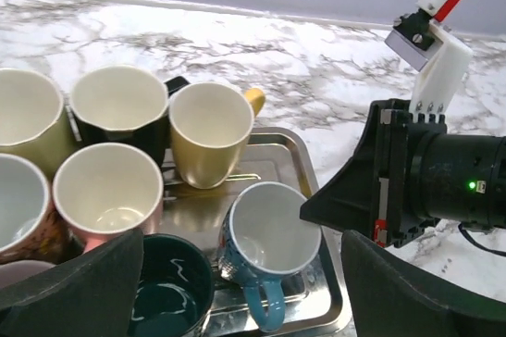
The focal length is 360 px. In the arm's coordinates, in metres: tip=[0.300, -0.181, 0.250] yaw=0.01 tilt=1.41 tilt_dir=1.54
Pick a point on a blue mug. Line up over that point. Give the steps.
Blue mug: at (269, 230)
Going straight down, the gripper lands at: (203, 314)
Offset right in the picture ≈ 0.061 m
Offset up in the picture ≈ 0.089 m
Picture right, in the arm's axes = (cos(yaw), sin(yaw)) = (cos(0.01), sin(0.01)) = (1.000, 0.010)
Picture up, in the arm's axes = (-sin(yaw), cos(yaw)) = (-0.010, 1.000)
Move = offset right * picture right + offset up * picture up = 0.061 * (1.000, 0.010) + 0.089 * (-0.010, 1.000) = (0.060, 0.090) m
Target = tip + move = (0.300, -0.181) + (0.060, 0.090) = (0.360, -0.091) m
Distance to move = sqrt(0.060^2 + 0.090^2) = 0.108 m
Lined up already (within 0.02 m)? 0.108 >= 0.02, so no
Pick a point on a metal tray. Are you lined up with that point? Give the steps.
Metal tray: at (330, 308)
Going straight down, the gripper lands at: (203, 314)
Offset right in the picture ≈ 0.142 m
Offset up in the picture ≈ 0.030 m
Picture right, in the arm's axes = (cos(yaw), sin(yaw)) = (cos(0.01), sin(0.01)) = (1.000, 0.010)
Picture up, in the arm's axes = (-sin(yaw), cos(yaw)) = (-0.010, 1.000)
Move = offset right * picture right + offset up * picture up = 0.142 * (1.000, 0.010) + 0.030 * (-0.010, 1.000) = (0.142, 0.031) m
Target = tip + move = (0.300, -0.181) + (0.142, 0.031) = (0.442, -0.150) m
Distance to move = sqrt(0.142^2 + 0.031^2) = 0.145 m
Lined up (within 0.02 m)? 0.145 >= 0.02, so no
